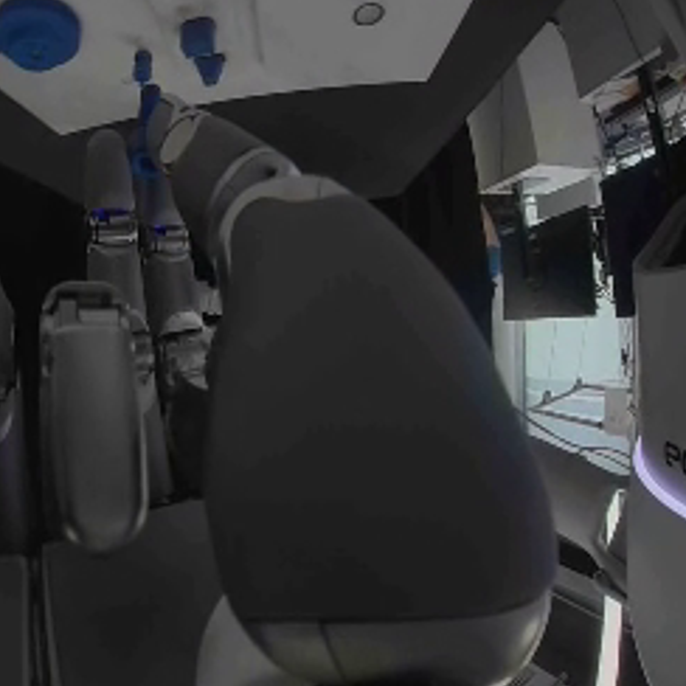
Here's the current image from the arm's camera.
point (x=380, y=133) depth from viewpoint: 18.0in
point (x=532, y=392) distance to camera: 139.1in
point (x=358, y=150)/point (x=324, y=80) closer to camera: point (x=324, y=80)
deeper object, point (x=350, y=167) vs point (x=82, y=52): point (x=350, y=167)
